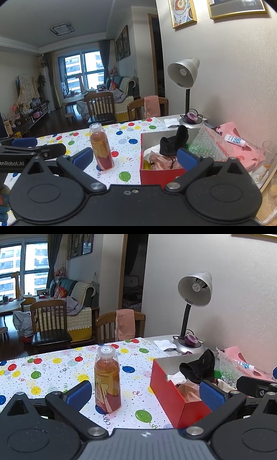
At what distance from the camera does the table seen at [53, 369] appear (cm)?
I'd estimate 57.9 cm.

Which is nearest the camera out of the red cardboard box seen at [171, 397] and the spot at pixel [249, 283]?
The red cardboard box seen at [171, 397] is closer.

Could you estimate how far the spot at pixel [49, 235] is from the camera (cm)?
Maybe 325.8 cm.

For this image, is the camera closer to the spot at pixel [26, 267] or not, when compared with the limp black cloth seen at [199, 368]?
No.

